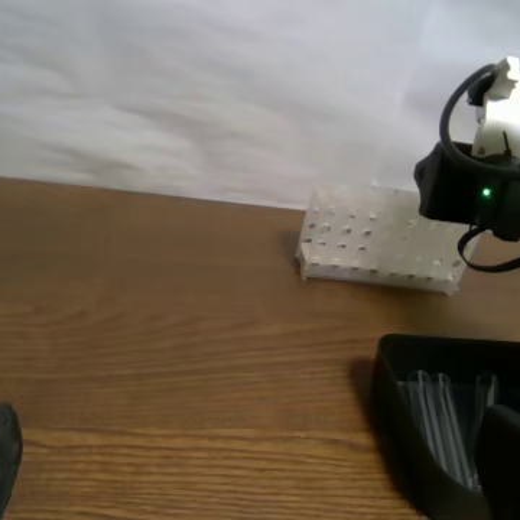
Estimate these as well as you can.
- Find the left/right offset of the white perforated rack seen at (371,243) relative to the tips of the gripper.
(A) 0.110 m left
(B) 0.110 m right
- B
- Looking down the gripper's axis, how far ahead of the tips is the white perforated rack?
(A) 0.386 m
(B) 0.087 m
(C) 0.183 m
- A
